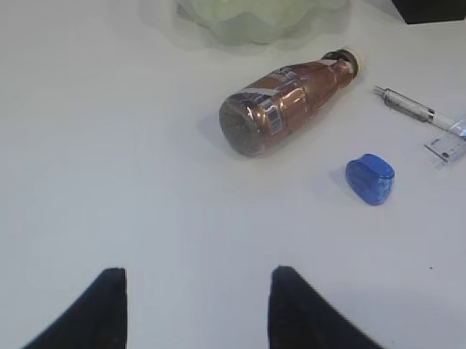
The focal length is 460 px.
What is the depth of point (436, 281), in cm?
35.5
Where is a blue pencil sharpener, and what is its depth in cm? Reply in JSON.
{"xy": [369, 174], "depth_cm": 38.0}
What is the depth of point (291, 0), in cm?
57.7
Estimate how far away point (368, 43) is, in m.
0.53
